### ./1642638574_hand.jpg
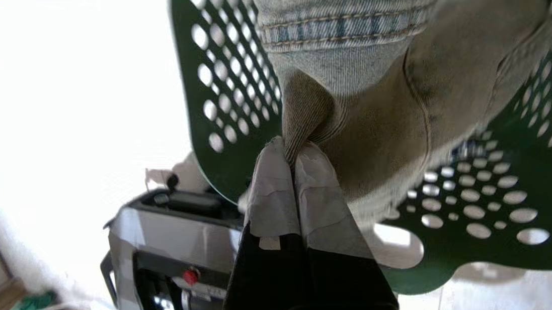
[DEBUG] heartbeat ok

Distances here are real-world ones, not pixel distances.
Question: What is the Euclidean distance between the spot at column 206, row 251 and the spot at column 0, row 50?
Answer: That's roughly 87.7 cm.

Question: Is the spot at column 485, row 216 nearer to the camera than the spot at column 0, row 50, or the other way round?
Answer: The spot at column 485, row 216 is the nearer one.

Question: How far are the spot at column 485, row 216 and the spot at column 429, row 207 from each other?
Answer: Straight line: 4.9 cm.

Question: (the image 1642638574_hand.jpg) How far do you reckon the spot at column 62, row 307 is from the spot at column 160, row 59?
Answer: That's roughly 135.9 cm.

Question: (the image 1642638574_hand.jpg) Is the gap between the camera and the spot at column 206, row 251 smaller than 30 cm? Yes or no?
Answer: No

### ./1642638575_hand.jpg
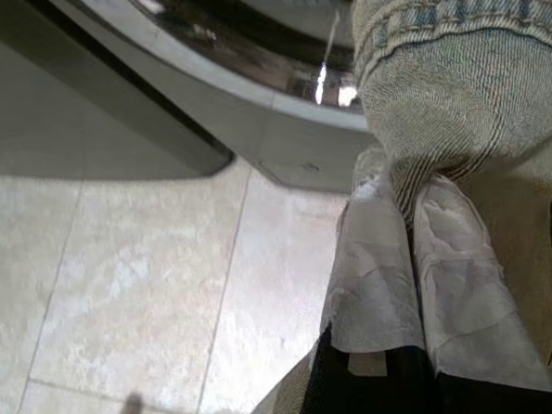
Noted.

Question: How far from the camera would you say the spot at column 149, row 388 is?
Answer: I'd say 100.2 cm.

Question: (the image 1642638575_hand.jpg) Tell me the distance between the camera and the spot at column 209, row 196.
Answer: That's 105.6 cm.

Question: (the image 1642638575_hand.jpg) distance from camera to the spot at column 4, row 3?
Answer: Its depth is about 61.8 cm.

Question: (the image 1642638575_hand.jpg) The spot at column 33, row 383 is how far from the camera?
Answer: About 108.9 cm.

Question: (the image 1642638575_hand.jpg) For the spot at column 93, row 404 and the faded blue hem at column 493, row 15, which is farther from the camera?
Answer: The spot at column 93, row 404, by depth.

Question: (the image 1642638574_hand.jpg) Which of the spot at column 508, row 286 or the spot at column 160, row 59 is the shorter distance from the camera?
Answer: The spot at column 508, row 286 is closest.

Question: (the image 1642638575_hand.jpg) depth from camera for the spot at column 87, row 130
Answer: The camera is 88.3 cm from the spot at column 87, row 130.

